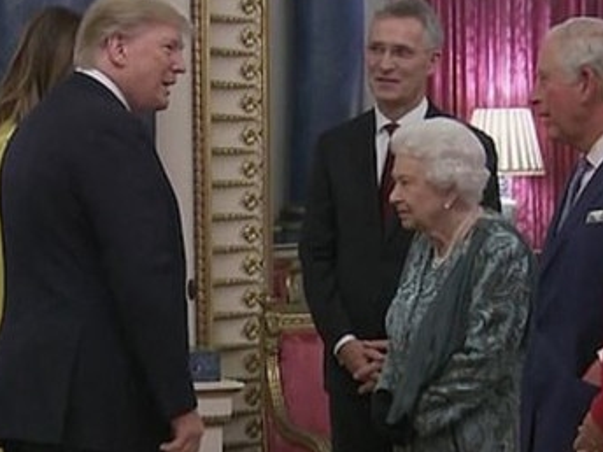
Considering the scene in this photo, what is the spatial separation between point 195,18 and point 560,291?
7.42ft

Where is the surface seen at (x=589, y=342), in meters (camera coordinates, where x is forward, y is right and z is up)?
(3.37, 0.54, -0.22)

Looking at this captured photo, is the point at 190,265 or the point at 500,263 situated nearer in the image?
the point at 500,263

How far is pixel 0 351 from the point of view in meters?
3.41

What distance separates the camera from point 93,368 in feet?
10.9

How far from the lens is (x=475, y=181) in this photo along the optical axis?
12.4 ft

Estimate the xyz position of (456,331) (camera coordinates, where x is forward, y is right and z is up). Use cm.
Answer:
(367, 32, -22)

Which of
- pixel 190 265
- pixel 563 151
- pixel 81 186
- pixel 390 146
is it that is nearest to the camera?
pixel 81 186

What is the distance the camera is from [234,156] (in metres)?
5.63

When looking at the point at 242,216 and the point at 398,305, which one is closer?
the point at 398,305

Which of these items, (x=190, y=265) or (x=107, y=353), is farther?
(x=190, y=265)

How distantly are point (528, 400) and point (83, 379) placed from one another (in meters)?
0.85

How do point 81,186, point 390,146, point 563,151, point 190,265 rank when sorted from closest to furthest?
point 81,186
point 390,146
point 190,265
point 563,151

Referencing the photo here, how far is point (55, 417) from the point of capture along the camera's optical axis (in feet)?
10.9

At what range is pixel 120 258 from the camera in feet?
10.7

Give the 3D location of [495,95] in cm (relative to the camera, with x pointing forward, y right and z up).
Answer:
(817, 89, 60)

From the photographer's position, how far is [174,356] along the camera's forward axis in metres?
3.32

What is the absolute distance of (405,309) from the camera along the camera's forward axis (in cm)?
378

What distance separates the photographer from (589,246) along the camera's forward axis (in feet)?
11.0

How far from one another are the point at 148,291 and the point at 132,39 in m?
0.51

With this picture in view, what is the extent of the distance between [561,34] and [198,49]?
2.08 m

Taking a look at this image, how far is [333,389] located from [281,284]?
178cm

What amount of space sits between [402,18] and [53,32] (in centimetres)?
88
